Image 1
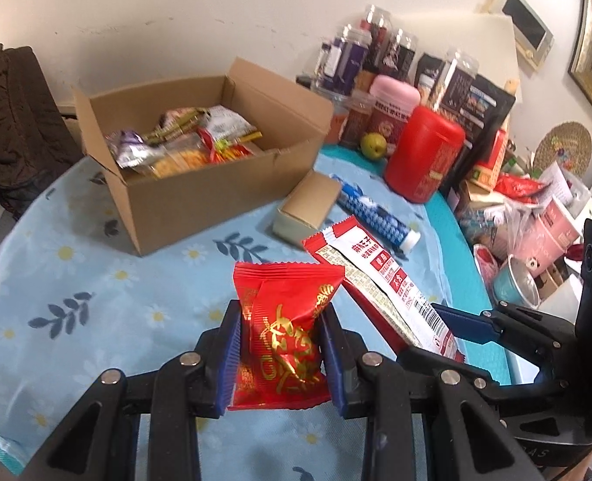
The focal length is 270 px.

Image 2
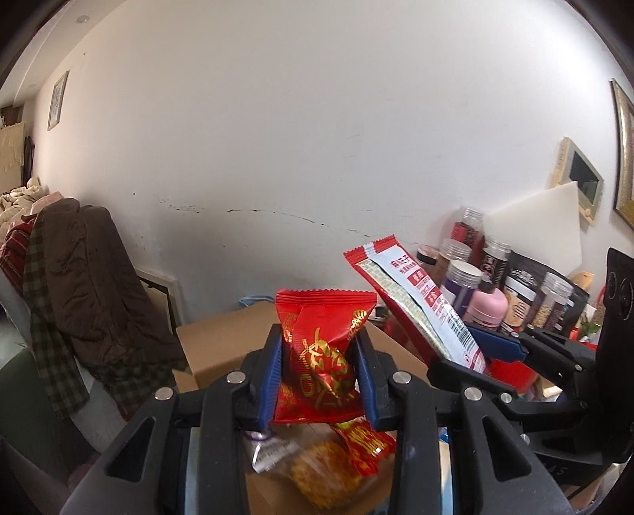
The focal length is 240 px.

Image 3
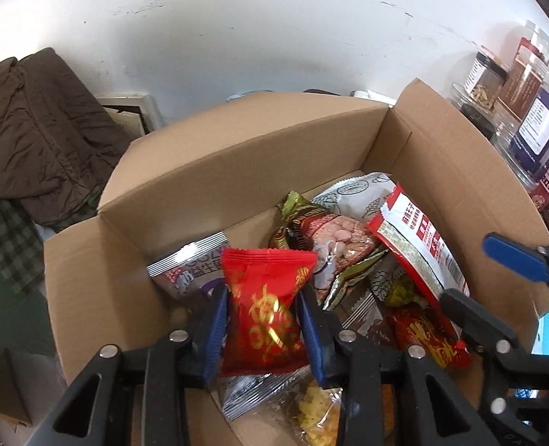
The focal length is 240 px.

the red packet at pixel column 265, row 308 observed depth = 9.6 centimetres
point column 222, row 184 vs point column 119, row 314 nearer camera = Point column 119, row 314
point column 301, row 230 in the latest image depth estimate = 14.9 centimetres
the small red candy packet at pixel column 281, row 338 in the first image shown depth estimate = 10.0 centimetres
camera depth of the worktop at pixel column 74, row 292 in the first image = 16.9 centimetres
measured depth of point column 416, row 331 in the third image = 13.6 centimetres
